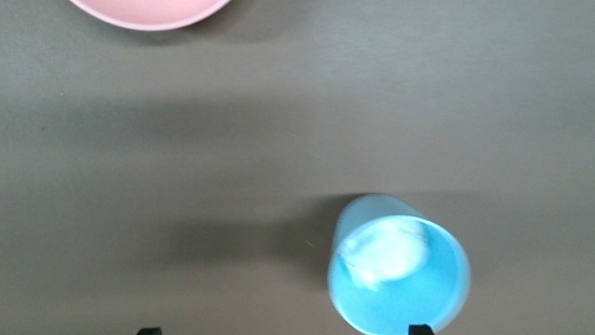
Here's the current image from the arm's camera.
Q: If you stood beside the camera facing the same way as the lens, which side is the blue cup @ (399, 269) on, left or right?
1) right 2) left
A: 1
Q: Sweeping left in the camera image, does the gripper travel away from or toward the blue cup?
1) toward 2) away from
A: 2
